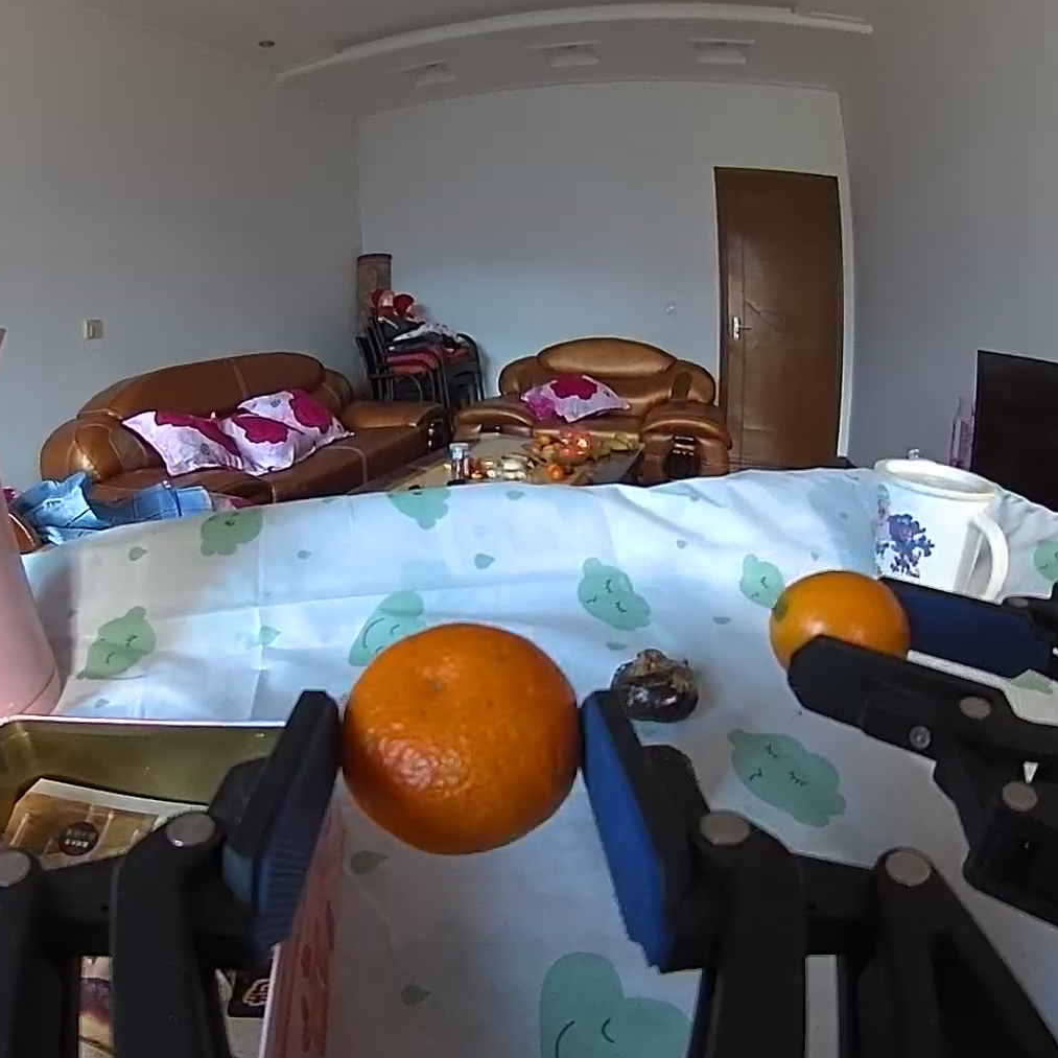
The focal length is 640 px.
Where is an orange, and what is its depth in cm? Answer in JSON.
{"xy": [462, 724], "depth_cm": 10.7}
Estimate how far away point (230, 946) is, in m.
0.064
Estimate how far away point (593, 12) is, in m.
2.646
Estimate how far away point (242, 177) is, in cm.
319.4
